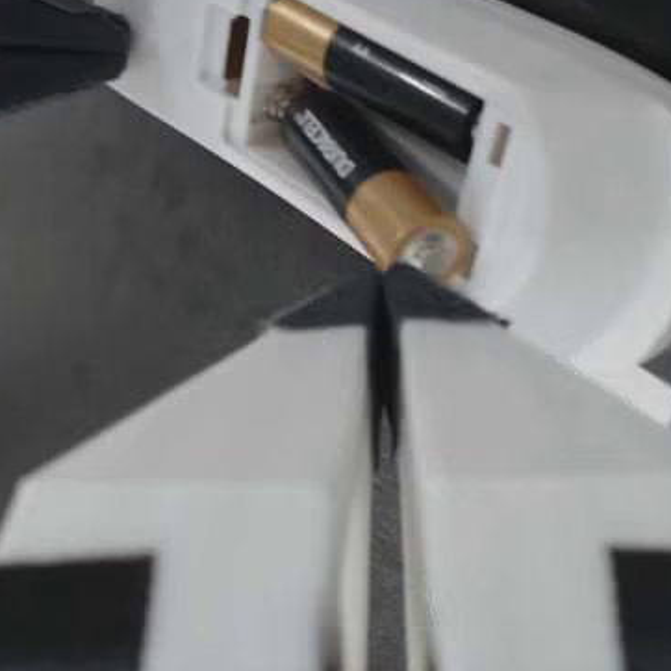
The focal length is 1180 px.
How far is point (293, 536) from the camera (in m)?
0.065
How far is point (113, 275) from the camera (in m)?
0.302
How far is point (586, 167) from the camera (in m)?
0.168
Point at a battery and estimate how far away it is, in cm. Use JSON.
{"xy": [393, 215], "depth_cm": 18.2}
